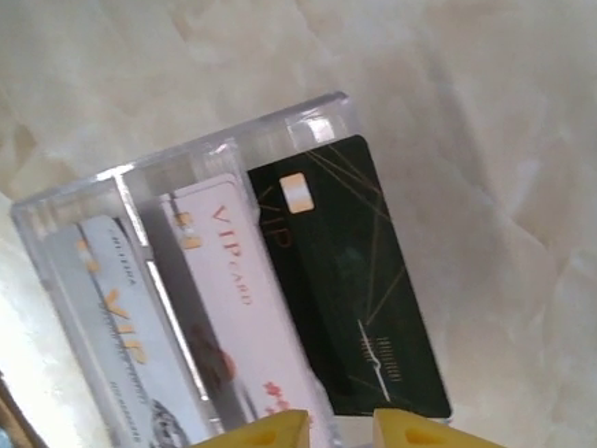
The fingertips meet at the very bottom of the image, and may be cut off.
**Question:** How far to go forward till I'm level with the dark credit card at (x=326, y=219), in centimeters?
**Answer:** about 7.2 centimeters

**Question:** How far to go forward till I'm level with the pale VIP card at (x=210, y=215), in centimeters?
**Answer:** about 7.4 centimeters

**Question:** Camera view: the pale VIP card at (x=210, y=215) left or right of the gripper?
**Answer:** left

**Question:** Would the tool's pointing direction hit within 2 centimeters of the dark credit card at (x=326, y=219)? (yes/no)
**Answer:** yes

